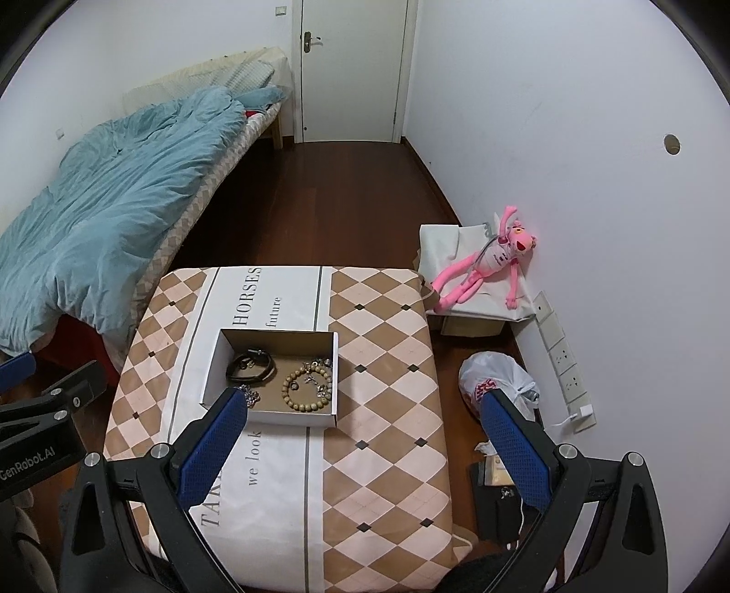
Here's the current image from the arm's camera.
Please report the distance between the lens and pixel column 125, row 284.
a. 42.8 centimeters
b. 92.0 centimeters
a
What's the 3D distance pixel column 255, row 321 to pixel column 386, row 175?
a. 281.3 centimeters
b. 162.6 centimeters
b
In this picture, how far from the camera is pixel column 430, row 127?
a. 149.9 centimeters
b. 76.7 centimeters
a
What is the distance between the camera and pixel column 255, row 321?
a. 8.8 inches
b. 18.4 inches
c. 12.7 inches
b
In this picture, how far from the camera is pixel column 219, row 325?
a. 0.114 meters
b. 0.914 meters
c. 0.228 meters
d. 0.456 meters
d
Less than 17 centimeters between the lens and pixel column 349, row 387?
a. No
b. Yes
a
